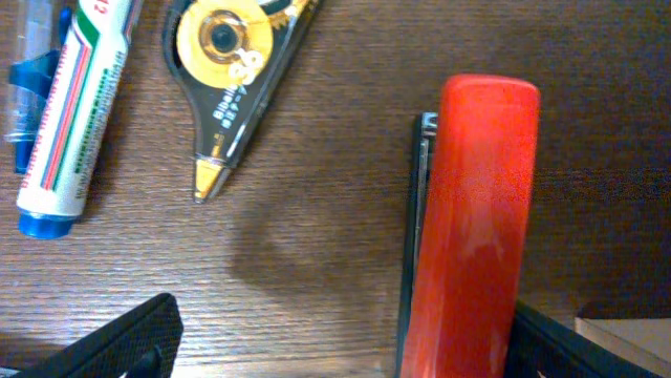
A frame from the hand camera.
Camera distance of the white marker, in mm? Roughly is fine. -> 102 millimeters
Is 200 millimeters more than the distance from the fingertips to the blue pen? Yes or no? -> yes
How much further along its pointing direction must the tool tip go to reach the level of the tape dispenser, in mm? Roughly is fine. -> 39 millimeters
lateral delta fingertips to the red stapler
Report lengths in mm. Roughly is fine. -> 30 millimeters right
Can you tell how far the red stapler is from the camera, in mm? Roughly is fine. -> 72 millimeters
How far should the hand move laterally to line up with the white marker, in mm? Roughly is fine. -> 79 millimeters left
